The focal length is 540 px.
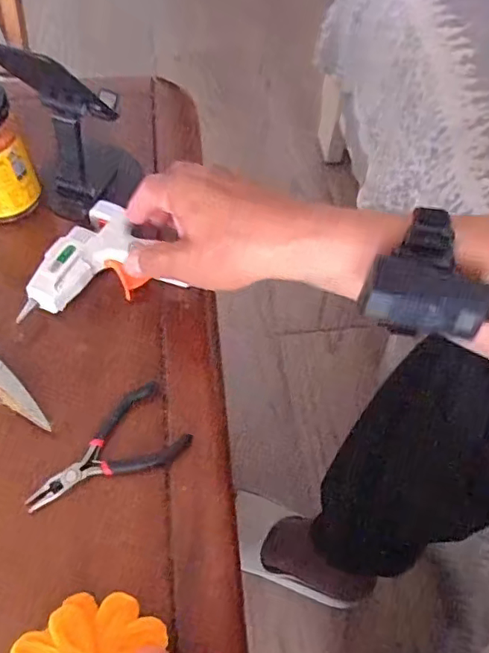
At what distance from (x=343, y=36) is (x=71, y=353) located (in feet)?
2.04

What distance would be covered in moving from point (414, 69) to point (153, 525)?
600mm

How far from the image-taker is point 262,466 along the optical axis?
3.070ft

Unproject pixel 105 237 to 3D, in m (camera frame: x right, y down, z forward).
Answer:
(-0.116, -0.071, 0.458)

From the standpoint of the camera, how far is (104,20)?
4.894 ft

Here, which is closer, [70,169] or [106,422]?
[106,422]

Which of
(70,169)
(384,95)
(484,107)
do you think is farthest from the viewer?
(384,95)

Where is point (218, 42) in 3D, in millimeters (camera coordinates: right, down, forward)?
(-69, -685, 1451)

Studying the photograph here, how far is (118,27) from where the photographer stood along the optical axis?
1.51 meters

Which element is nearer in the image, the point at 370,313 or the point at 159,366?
the point at 370,313

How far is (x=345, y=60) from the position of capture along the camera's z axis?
2.697ft

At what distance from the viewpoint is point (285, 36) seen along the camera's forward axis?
4.466 ft

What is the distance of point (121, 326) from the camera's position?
441 millimetres

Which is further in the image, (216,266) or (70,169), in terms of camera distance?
(70,169)

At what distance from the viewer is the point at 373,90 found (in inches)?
29.84

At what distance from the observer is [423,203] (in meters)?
0.66

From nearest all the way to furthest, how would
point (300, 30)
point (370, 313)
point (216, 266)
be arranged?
point (370, 313) < point (216, 266) < point (300, 30)

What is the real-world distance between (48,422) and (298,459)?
61.1cm

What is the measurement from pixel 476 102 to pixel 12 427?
0.56 meters

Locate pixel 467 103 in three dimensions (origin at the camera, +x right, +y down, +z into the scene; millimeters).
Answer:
(232, -229, 623)

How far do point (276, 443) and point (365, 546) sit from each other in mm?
383

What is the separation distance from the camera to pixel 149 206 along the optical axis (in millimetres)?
422

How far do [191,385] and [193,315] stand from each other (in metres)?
0.07
